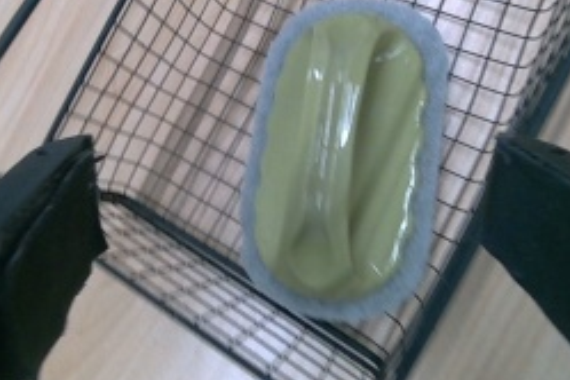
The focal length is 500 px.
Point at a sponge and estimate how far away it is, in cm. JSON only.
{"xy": [344, 161], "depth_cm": 18.6}
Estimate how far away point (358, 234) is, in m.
0.188
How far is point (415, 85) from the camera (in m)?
0.197
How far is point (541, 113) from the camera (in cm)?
13.0
